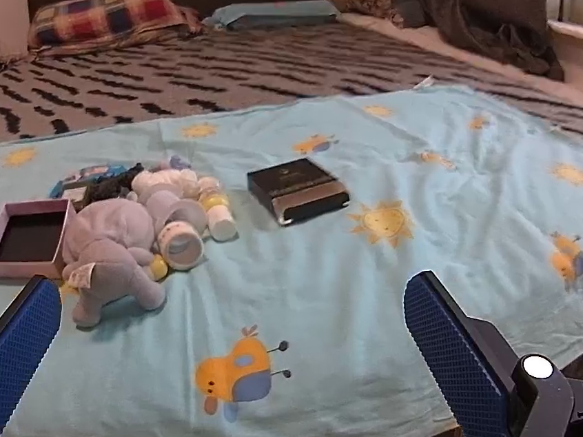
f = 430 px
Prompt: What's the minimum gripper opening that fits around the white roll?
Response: approx. 35 millimetres

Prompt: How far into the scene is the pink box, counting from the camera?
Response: approx. 355 millimetres

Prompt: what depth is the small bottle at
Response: approx. 368 millimetres

